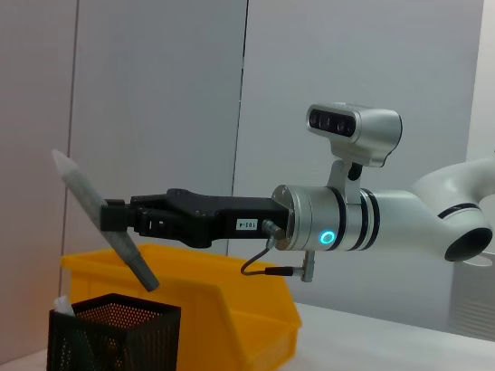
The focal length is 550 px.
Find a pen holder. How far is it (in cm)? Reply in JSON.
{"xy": [111, 364], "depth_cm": 39.9}
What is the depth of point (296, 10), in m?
0.974
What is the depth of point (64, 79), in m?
0.621
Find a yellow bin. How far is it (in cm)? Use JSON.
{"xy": [222, 362], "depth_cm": 50.6}
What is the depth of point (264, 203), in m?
0.507
